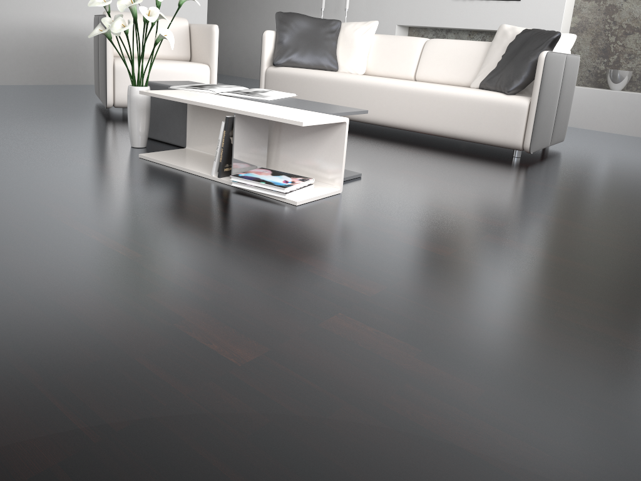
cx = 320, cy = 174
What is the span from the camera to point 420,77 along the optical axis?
14.0ft

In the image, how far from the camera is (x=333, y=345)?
113 centimetres

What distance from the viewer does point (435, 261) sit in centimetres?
163

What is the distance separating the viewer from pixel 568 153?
3774 millimetres

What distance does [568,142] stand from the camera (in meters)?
4.31

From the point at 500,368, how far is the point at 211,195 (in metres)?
1.30

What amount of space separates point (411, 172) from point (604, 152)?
1977 mm

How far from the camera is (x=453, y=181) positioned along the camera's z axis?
2667 millimetres

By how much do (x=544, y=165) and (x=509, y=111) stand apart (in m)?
0.38

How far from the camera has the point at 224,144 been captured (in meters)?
2.24

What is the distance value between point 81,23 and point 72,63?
396 mm

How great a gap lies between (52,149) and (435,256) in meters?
1.92

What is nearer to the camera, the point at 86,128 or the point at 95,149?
the point at 95,149

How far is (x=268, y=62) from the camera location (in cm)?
450

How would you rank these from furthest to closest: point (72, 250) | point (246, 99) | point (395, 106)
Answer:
point (395, 106)
point (246, 99)
point (72, 250)

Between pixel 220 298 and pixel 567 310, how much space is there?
856 mm

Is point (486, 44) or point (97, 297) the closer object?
point (97, 297)

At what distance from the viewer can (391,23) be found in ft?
21.3

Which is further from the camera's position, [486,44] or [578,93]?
[578,93]

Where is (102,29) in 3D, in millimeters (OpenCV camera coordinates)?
(-994, -661, 2512)

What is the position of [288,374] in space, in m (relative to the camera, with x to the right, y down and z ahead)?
(-0.06, 0.37, 1.02)

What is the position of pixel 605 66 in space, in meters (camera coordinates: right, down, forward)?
(2.78, -1.05, 5.37)

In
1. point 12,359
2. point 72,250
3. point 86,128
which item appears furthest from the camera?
point 86,128
